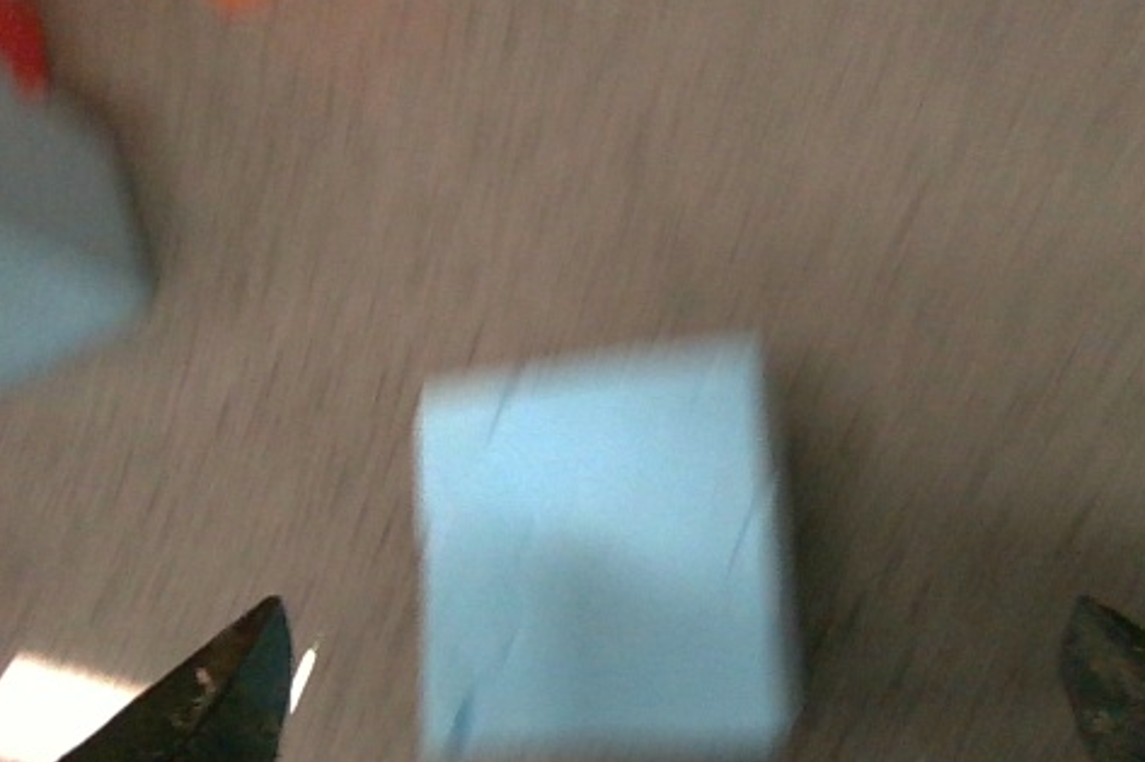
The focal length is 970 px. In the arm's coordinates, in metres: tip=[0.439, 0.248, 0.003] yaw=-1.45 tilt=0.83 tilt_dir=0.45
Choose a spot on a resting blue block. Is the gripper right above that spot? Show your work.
Resting blue block: pixel (608, 613)
Going straight down, the gripper lands at: (709, 630)
Gap right in the picture ≈ -0.014 m
Gap up in the picture ≈ 0.003 m
Picture right, in the arm's axes = (cos(yaw), sin(yaw)) = (cos(-1.45), sin(-1.45)) = (0.121, -0.993)
Picture up, in the arm's axes = (-sin(yaw), cos(yaw)) = (0.993, 0.121)
Move = gap right × picture right + gap up × picture up = -0.014 × (0.121, -0.993) + 0.003 × (0.993, 0.121) = (0.001, 0.014) m
New position = tip + move = (0.439, 0.248) + (0.001, 0.014) = (0.440, 0.262) m
Length of the move = √(0.001² + 0.014²) = 0.014 m
Lined up (within 0.02 m)? 0.014 < 0.02, so yes
